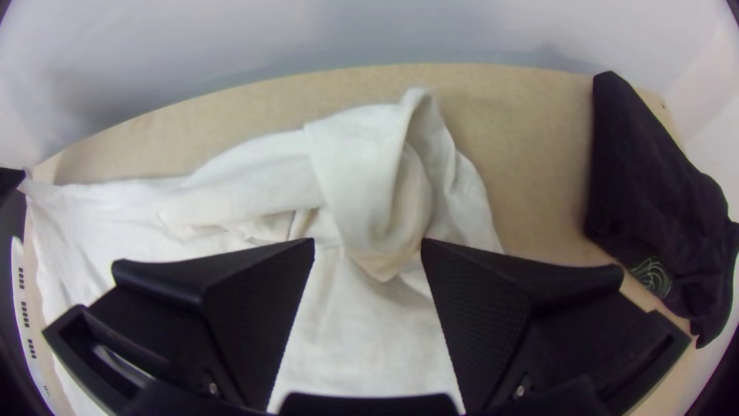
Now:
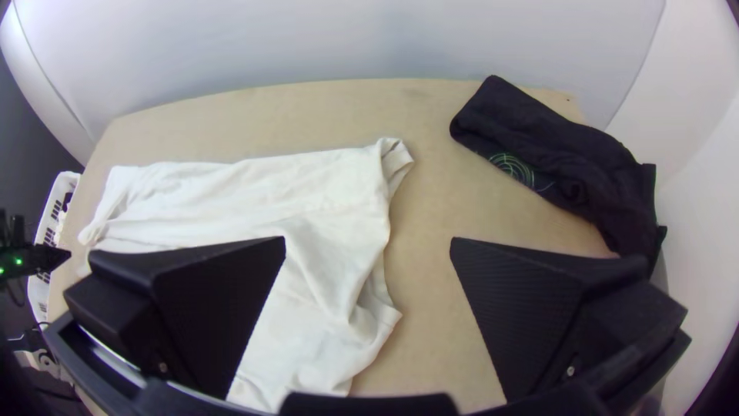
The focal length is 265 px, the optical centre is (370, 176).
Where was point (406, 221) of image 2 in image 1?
out of view
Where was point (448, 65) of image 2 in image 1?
[513, 32]
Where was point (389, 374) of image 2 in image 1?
out of view
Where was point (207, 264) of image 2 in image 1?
on the gripper
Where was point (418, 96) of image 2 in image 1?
[497, 114]
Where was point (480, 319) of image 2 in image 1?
on the gripper
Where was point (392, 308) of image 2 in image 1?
out of view
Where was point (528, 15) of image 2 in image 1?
out of view
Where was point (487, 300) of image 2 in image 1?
on the gripper
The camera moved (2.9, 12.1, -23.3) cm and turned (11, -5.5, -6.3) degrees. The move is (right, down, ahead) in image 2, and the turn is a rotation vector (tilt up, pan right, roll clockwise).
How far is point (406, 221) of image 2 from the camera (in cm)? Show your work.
Same point in image 1: out of view, so can't triangulate
Estimated depth ≈ 28.2 cm
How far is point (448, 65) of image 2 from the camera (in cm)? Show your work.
Same point in image 1: (513, 32)
Lens distortion: too large to triangulate
Estimated depth ≈ 44.4 cm
